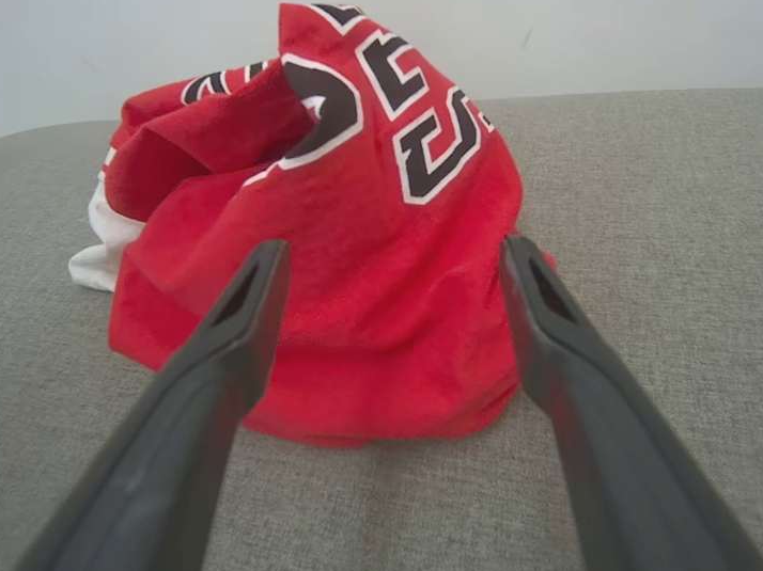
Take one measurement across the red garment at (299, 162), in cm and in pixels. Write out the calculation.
True size ≈ 13.6 cm
Opposite edges: (291, 439), (304, 5)
Size in the image = √((304 - 291)² + (439 - 5)²) = 434 px
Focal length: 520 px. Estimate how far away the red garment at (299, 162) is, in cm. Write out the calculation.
Depth = focal length × true size / size in the image = 520 × 13.6 / 434 = 16.3 cm
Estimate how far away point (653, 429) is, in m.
0.068
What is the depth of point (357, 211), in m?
0.152
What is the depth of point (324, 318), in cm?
15.7
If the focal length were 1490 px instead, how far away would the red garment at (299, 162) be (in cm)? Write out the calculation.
Depth = focal length × true size / size in the image = 1490 × 13.6 / 434 = 46.7 cm
